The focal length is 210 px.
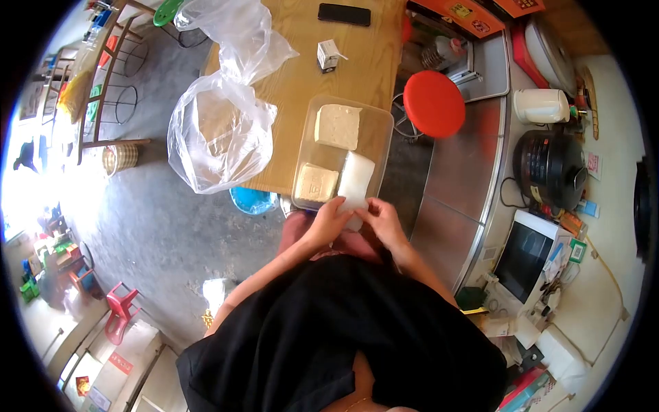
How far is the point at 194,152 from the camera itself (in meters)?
0.450

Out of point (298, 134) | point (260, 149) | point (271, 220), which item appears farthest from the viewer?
point (271, 220)

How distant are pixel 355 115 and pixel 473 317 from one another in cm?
81.1

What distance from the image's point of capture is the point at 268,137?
39.3 cm

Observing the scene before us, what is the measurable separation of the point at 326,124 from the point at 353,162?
11.4 centimetres

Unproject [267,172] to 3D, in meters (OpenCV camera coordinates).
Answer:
(-0.174, -0.107, 0.588)

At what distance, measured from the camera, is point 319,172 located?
0.544 metres

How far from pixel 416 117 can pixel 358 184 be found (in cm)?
52.3

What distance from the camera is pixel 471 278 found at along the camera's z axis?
0.696 meters

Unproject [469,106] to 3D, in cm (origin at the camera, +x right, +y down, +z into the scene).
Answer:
(73.6, -53.4, 81.6)

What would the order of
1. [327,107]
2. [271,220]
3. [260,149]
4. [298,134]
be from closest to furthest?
[260,149] → [327,107] → [298,134] → [271,220]

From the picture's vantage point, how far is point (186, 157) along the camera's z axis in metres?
0.332

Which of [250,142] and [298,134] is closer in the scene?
[250,142]

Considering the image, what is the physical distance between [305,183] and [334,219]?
169 millimetres

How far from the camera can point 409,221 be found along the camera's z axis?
4.851ft

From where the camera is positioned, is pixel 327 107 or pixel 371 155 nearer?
pixel 327 107

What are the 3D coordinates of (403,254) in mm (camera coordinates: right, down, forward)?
(151, 90, 393)

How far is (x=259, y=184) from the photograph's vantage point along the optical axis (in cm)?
60.3

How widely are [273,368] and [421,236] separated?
1.190 meters

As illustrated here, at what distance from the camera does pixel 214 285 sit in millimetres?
1354

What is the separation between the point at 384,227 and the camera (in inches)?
16.61

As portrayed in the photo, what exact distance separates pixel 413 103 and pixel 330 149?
0.484 metres

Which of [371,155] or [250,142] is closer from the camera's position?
[250,142]
